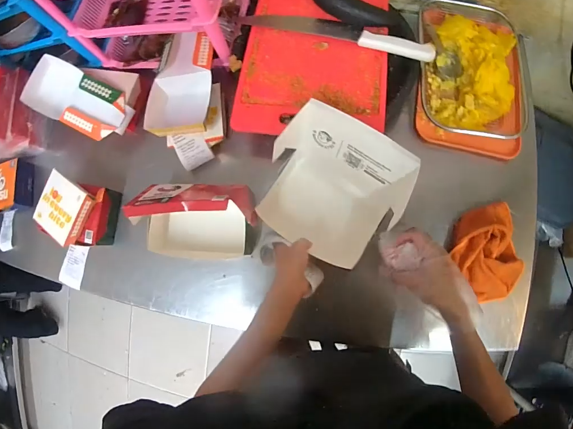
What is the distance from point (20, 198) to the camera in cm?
65.9

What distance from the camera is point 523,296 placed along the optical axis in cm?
53.9

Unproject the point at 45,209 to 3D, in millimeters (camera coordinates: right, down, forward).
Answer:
(-452, -6, 540)

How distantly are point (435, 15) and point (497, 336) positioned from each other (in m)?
0.648

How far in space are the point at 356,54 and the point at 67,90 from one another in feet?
1.840

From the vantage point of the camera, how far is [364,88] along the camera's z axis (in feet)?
1.725

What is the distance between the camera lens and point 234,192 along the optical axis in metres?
0.540

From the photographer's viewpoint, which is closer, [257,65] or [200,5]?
[200,5]

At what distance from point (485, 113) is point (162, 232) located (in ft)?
2.104

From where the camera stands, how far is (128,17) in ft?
1.710

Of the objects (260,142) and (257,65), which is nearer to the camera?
(257,65)

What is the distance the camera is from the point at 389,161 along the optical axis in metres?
0.463

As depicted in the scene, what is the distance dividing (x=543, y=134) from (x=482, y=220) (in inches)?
26.38

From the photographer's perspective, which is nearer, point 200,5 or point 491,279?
point 200,5

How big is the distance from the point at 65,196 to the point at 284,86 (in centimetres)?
43.2

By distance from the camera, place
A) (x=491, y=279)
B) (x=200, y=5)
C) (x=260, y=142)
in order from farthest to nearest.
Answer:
(x=260, y=142) > (x=491, y=279) > (x=200, y=5)

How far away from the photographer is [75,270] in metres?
0.635

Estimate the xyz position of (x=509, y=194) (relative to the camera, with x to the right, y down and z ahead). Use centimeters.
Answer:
(42.7, -3.5, 56.7)

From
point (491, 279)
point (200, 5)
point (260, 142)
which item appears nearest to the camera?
point (200, 5)

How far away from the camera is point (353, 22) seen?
1.702 ft

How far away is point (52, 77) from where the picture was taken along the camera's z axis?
0.556 metres

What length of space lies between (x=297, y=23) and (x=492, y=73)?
0.377 m

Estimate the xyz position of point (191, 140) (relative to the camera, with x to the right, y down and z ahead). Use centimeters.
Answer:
(-16.8, -13.0, 58.7)
